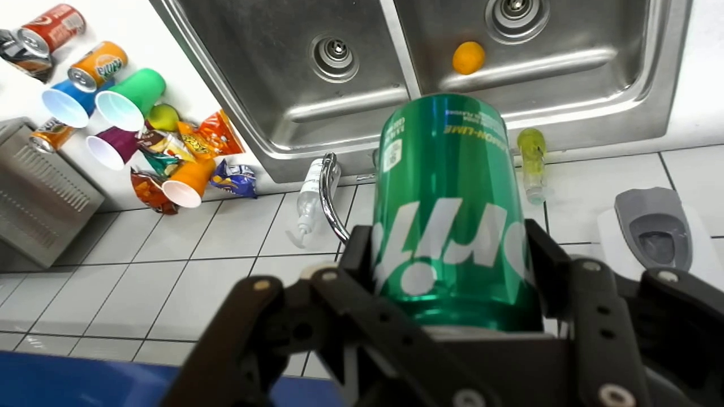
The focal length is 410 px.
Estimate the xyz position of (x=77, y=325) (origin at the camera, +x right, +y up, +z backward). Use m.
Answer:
(-0.693, -0.296, -1.003)

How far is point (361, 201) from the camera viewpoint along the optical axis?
3.160ft

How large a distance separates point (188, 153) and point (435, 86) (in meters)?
0.592

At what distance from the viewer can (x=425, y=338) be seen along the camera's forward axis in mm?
88

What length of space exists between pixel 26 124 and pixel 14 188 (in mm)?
178

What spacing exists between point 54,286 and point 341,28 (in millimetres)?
1060

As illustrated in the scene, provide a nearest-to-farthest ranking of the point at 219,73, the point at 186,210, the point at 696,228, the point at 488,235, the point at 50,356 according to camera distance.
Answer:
the point at 488,235
the point at 50,356
the point at 696,228
the point at 219,73
the point at 186,210

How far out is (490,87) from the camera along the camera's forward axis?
2.734 ft

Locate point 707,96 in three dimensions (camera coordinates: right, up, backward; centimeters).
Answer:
(56.0, 17.5, -67.8)

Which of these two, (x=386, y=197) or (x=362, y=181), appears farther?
(x=362, y=181)

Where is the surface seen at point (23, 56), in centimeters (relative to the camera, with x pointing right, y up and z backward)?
(-71.7, 31.1, -87.3)

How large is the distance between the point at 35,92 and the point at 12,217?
352 millimetres

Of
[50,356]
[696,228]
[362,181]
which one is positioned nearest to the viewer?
[50,356]

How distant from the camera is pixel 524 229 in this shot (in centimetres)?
14.1

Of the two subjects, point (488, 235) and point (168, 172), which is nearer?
point (488, 235)

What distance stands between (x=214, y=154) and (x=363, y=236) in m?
0.935

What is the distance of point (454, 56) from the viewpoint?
81.2 cm

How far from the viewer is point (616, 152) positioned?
2.623ft

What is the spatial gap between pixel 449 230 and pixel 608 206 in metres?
0.746

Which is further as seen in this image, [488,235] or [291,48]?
[291,48]

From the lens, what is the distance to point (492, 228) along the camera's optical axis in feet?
0.409

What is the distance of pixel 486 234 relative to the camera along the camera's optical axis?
0.402 feet

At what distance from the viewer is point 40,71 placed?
906 millimetres
